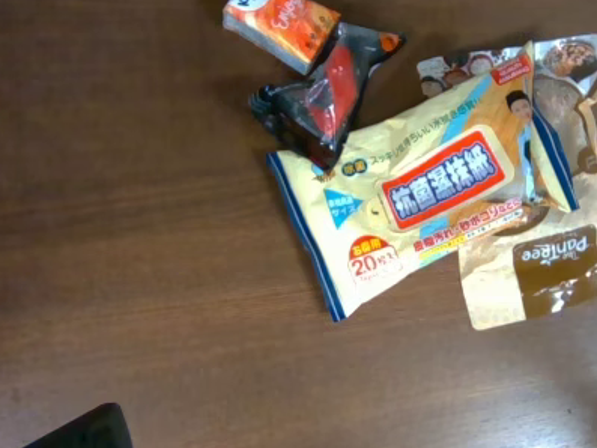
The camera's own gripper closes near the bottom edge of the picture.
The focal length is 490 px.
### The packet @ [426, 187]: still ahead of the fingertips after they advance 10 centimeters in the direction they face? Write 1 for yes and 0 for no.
1

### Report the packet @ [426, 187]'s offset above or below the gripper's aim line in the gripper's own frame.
It's 0.041 meters down.

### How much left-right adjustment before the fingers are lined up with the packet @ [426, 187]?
0.040 meters right, roughly.

